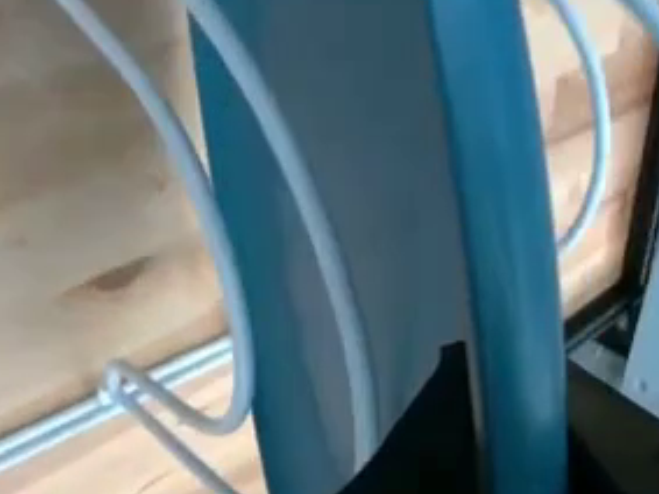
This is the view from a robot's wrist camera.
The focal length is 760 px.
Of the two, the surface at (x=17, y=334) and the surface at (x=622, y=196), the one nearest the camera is the surface at (x=17, y=334).
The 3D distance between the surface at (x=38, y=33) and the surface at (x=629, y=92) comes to 404 mm.
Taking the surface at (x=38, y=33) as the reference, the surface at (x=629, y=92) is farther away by 249 mm.
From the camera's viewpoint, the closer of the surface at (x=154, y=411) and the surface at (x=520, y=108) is the surface at (x=520, y=108).
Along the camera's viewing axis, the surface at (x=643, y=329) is 256 mm out.
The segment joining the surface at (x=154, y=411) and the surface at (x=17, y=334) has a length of 84 mm.
